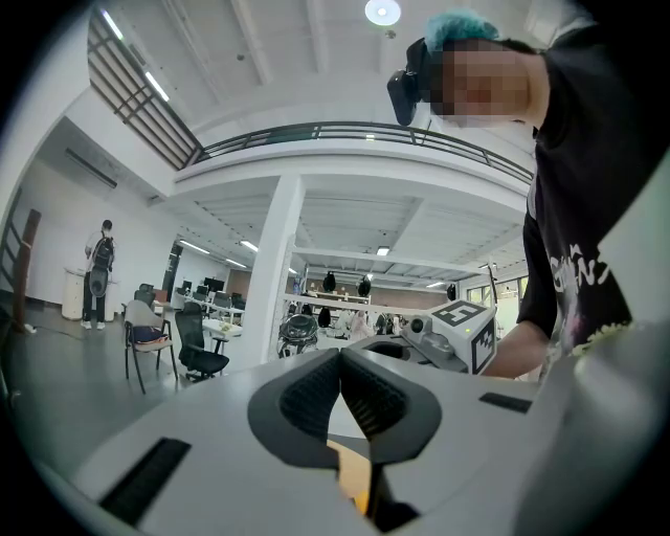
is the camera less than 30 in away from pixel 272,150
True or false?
False
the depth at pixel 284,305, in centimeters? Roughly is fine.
135 cm
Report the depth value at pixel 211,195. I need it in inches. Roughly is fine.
73 in
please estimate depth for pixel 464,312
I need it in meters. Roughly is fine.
0.18 m
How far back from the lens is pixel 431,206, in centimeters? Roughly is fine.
198 cm
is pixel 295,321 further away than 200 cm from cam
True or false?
False
